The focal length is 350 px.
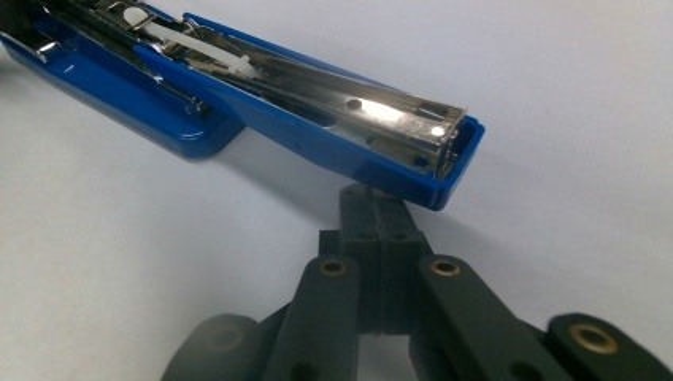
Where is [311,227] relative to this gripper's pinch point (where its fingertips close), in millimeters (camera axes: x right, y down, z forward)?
(-17, 6, 2)

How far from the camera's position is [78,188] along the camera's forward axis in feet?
0.406

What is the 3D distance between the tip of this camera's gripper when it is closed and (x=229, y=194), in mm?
48

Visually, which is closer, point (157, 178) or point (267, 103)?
point (267, 103)

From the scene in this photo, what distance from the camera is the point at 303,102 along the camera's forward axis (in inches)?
3.79

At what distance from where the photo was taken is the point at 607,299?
0.332 feet

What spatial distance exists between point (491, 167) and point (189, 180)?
0.110 m

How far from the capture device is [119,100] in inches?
5.25

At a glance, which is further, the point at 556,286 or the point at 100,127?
the point at 100,127

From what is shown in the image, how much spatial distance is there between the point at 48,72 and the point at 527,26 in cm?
22.1

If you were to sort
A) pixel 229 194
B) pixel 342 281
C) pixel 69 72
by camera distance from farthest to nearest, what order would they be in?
pixel 69 72, pixel 229 194, pixel 342 281

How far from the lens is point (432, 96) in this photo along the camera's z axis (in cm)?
14.6

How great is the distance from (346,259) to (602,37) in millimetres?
182

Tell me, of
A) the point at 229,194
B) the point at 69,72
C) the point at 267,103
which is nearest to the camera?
the point at 267,103

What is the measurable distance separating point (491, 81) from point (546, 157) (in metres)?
0.043

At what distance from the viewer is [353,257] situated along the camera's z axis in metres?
0.075

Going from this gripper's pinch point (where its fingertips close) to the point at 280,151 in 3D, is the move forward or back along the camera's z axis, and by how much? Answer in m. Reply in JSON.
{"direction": "forward", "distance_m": 0.019}

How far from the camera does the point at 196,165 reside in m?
0.128

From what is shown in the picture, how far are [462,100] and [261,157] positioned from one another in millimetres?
87

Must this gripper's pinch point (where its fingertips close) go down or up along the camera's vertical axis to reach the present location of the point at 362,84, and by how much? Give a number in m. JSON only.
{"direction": "up", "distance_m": 0.036}

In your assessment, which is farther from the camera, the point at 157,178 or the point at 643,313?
the point at 157,178

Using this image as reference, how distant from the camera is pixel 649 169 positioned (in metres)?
0.126

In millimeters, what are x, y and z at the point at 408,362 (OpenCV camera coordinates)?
(18, 42, 83)

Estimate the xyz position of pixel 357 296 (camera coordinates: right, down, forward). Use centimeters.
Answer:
(0.4, 1.9, 6.1)

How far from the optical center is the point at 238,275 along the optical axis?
107mm

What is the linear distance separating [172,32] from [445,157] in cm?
10.3

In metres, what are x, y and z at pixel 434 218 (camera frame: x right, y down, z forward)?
(0.033, 0.010, 0.116)
